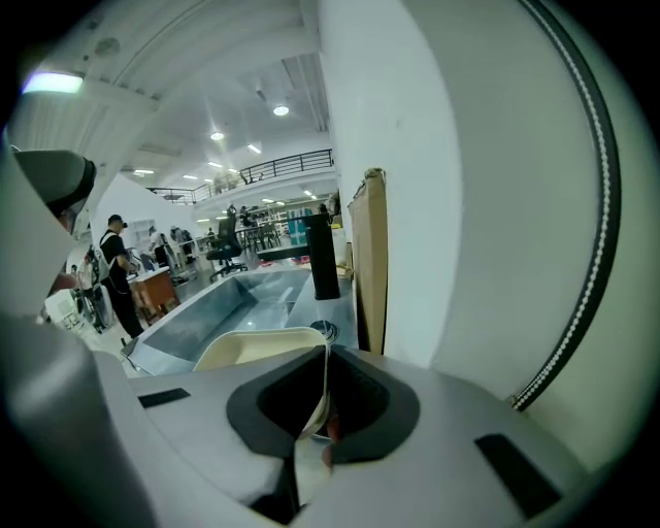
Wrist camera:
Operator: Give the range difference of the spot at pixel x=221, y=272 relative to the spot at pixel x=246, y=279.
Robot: 1903 millimetres more distance.
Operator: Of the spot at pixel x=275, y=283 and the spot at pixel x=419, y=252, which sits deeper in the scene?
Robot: The spot at pixel x=275, y=283 is the farther one.
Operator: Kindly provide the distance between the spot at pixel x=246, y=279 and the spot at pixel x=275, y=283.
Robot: About 135 millimetres, straight-line.
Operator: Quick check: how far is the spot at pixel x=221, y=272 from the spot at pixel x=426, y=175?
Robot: approx 3169 millimetres
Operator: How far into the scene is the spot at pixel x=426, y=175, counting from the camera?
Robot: The depth is 62 millimetres.
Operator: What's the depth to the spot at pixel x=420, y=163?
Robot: About 65 millimetres from the camera.
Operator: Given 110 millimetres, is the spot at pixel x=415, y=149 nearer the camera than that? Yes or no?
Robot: yes
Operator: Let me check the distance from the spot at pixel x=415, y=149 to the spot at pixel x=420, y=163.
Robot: Looks like 10 millimetres.
